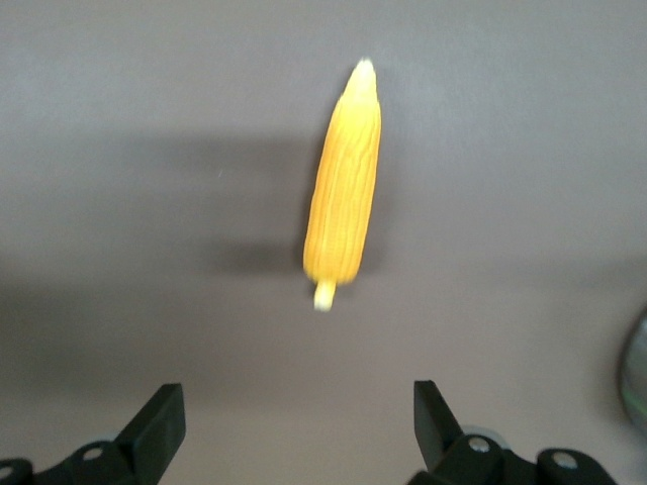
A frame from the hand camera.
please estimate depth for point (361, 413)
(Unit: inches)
Somewhere near 16.5 inches.
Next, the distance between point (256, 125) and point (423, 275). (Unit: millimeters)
Around 206 millimeters, point to point.
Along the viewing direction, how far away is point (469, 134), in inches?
The camera is 13.2 inches from point (469, 134).
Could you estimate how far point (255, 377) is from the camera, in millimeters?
The camera is 413 millimeters from point (255, 377).
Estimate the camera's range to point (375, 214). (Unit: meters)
0.359 meters.
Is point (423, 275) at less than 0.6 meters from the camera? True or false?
true
